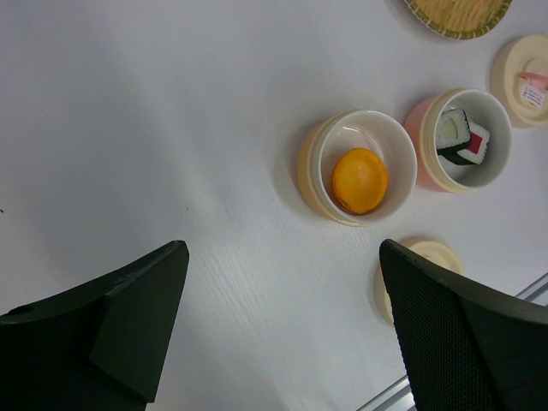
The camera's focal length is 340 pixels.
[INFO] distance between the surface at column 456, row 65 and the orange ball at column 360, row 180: 21.6 centimeters
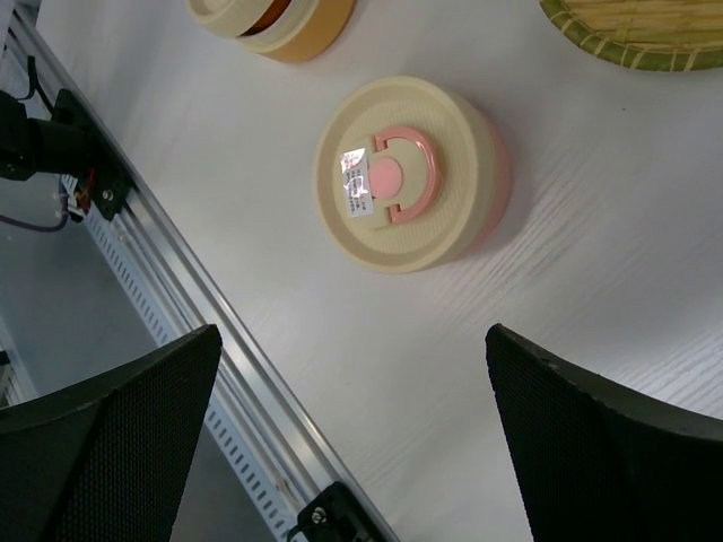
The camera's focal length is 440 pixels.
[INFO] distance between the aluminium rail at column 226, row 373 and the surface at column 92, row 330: 28.1 centimeters
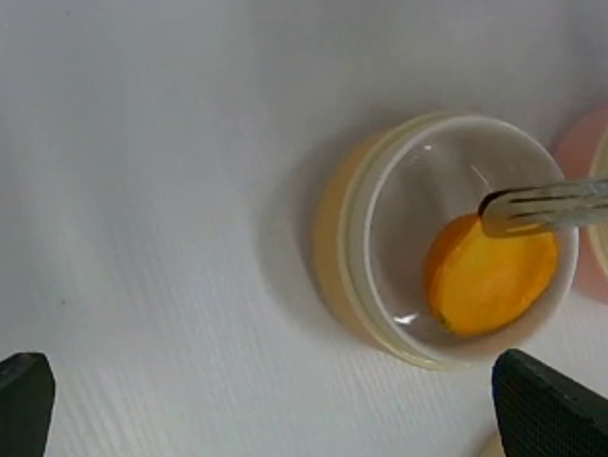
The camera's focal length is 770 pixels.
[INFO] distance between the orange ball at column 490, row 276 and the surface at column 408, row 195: 5.5 centimeters
